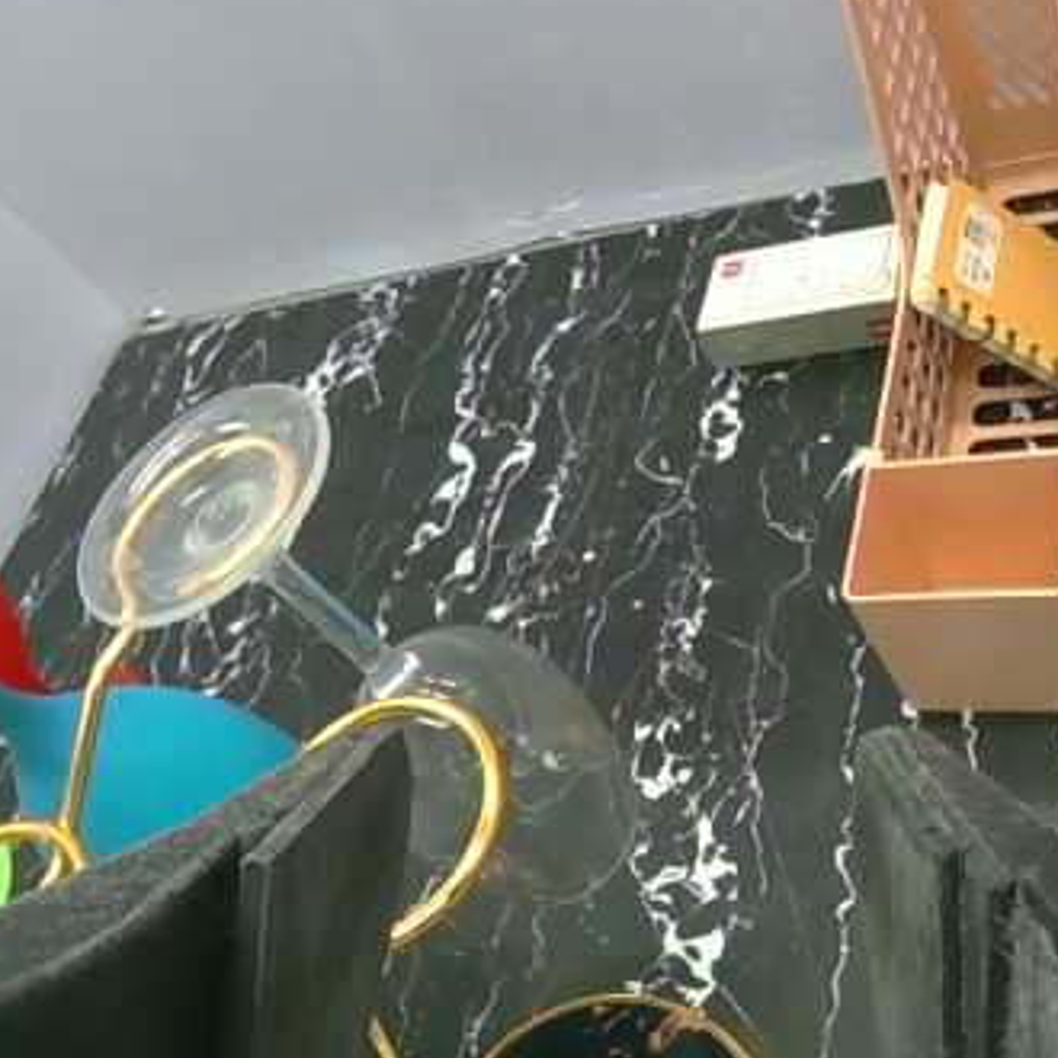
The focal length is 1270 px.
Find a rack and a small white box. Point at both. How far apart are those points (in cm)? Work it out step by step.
Rack: pixel (1001, 476), depth ≈ 47.9 cm
Small white box: pixel (819, 293), depth ≈ 64.2 cm
Gap across the image ≈ 12.2 cm
Depth gap = 64.2 - 47.9 = 16.3 cm
Distance = √(gap across the image² + depth gap²) = √(12.2² + 16.3²) = 20.4 cm
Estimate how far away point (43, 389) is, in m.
0.968
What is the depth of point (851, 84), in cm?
71.6
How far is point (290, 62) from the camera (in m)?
0.786
